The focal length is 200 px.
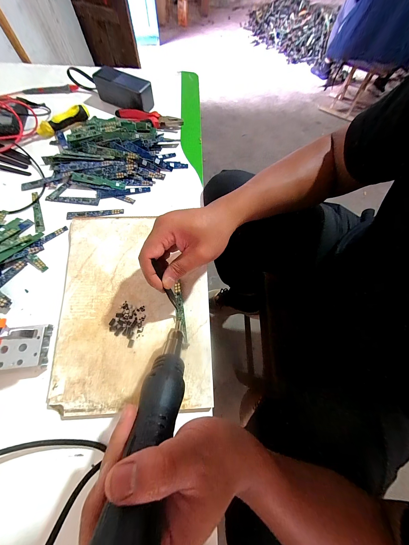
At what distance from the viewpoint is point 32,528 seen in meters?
0.218

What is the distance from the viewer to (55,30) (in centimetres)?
99.6

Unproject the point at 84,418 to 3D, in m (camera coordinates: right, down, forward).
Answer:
(-0.152, 0.186, 0.257)

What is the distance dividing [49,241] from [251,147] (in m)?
1.470

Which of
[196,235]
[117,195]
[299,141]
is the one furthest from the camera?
[299,141]

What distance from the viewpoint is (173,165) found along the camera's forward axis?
1.404ft

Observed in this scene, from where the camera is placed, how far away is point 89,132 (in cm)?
40.1

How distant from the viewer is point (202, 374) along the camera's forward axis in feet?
0.892

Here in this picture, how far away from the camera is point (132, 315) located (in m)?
0.298

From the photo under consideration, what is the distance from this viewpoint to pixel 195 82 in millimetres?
595

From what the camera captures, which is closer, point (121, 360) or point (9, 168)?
point (121, 360)

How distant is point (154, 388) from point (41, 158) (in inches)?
19.34

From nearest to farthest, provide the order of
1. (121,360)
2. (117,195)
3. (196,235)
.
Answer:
(196,235), (121,360), (117,195)

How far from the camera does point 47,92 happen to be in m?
0.491

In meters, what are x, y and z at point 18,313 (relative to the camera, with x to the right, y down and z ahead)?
(-0.276, 0.061, 0.301)

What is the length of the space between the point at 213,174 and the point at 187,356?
131.1 cm

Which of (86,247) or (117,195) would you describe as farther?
(117,195)

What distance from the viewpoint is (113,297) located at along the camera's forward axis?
0.308 meters

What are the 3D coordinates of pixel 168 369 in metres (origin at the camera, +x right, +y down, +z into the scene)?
(-0.035, 0.093, 0.196)

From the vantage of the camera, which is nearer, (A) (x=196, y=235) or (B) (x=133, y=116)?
(A) (x=196, y=235)

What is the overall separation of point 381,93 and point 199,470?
2.535m

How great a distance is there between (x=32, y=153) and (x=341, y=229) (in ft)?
2.206

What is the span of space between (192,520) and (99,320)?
0.777 feet
